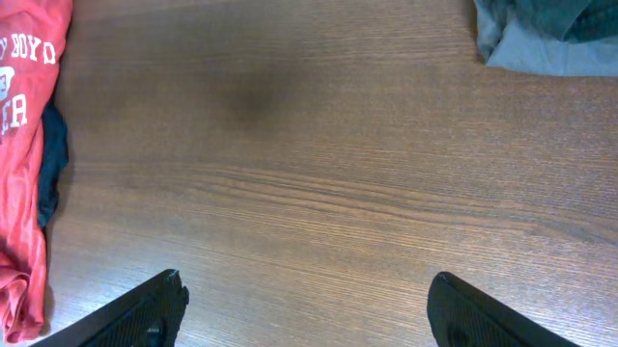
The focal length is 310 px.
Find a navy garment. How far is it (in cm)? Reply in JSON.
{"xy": [54, 163], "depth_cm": 47.3}
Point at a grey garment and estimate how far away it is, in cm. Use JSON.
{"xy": [519, 48], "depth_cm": 28.6}
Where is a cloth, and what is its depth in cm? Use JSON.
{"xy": [35, 19], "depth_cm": 51.8}
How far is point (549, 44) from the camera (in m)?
0.28
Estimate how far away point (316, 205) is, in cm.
35.0
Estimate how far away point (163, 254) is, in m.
0.40
